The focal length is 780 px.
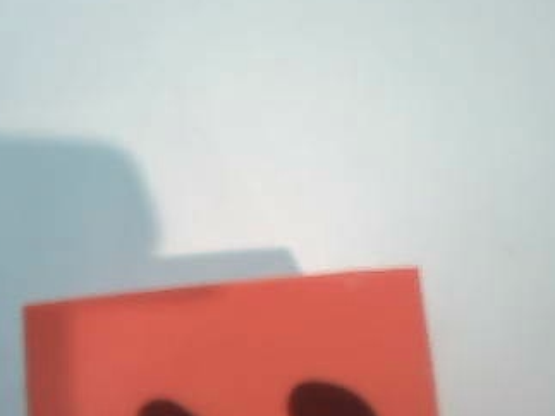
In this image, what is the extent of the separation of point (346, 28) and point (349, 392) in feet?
0.321

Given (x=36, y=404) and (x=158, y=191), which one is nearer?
(x=36, y=404)

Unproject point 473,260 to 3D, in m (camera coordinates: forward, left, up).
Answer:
(0.172, -0.044, -0.012)

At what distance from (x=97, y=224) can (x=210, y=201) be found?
23 mm

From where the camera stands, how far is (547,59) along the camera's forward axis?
0.179m

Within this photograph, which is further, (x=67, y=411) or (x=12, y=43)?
(x=12, y=43)

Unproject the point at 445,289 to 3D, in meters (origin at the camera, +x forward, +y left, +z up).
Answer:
(0.171, -0.037, -0.018)

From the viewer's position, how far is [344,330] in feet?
0.316

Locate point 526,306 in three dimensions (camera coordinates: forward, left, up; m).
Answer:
(0.174, -0.056, -0.022)

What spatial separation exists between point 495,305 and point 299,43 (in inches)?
2.85

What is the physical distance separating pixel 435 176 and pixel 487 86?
0.024 metres

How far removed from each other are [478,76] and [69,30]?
0.292 ft

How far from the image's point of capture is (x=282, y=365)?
3.70 inches

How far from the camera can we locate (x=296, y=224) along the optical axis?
166 millimetres

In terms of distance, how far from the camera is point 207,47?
16.5cm

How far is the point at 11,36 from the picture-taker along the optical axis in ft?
0.520

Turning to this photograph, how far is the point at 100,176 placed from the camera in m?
0.160

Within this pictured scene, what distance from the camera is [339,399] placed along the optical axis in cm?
9.5

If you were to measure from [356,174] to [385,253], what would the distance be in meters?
0.018

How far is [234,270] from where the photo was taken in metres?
0.163

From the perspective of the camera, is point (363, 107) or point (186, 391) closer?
point (186, 391)
